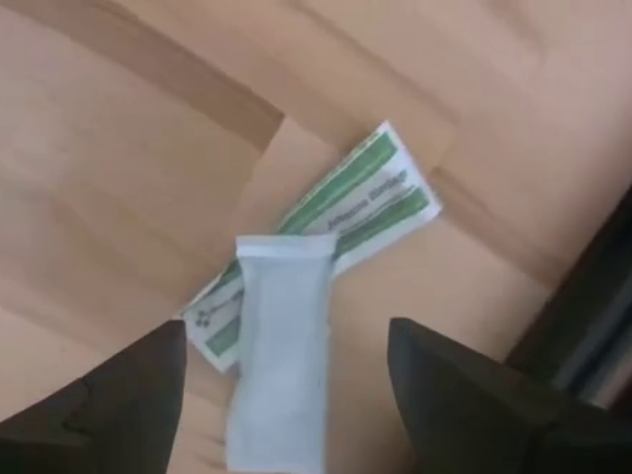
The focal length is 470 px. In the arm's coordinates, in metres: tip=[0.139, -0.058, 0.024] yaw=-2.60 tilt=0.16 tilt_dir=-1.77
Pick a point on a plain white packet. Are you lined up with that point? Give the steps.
Plain white packet: at (281, 357)
Where the gripper would land: (269, 285)
Error right in the image ≈ 0.004 m
Error up in the image ≈ -0.026 m
Image right, in the arm's axes = (cos(yaw), sin(yaw)) = (cos(-2.60), sin(-2.60)) = (-0.857, -0.516)
Image up, in the arm's axes = (-sin(yaw), cos(yaw)) = (0.516, -0.857)
Move = error right × image right + error up × image up = 0.004 × (-0.857, -0.516) + (-0.026) × (0.516, -0.857) = (-0.017, 0.020) m
Goal = tip + move = (0.139, -0.058) + (-0.017, 0.020) = (0.122, -0.038) m
Length of the move = √((-0.017)² + 0.020²) = 0.026 m
Lined up (within 0.02 m)? 0.026 ≥ 0.02, so no
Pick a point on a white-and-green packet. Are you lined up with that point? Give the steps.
White-and-green packet: at (345, 207)
Where the gripper would land: (269, 285)
Error right in the image ≈ 0.024 m
Error up in the image ≈ 0.026 m
Image right, in the arm's axes = (cos(yaw), sin(yaw)) = (cos(-2.60), sin(-2.60)) = (-0.857, -0.516)
Image up, in the arm's axes = (-sin(yaw), cos(yaw)) = (0.516, -0.857)
Move = error right × image right + error up × image up = 0.024 × (-0.857, -0.516) + 0.026 × (0.516, -0.857) = (-0.007, -0.035) m
Goal = tip + move = (0.139, -0.058) + (-0.007, -0.035) = (0.132, -0.093) m
Length of the move = √((-0.007)² + (-0.035)²) = 0.036 m
Lined up (within 0.02 m)? 0.036 ≥ 0.02, so no
